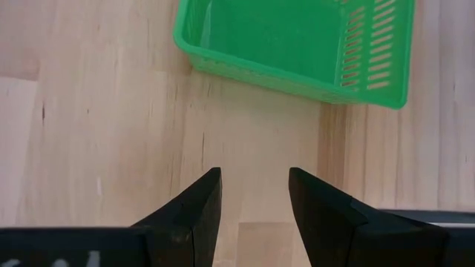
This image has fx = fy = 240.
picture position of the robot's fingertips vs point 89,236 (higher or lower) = higher
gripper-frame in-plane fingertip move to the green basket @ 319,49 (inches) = 2.4 right; 2.0 up
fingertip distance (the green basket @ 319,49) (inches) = 5.8
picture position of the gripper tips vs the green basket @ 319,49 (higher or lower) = lower
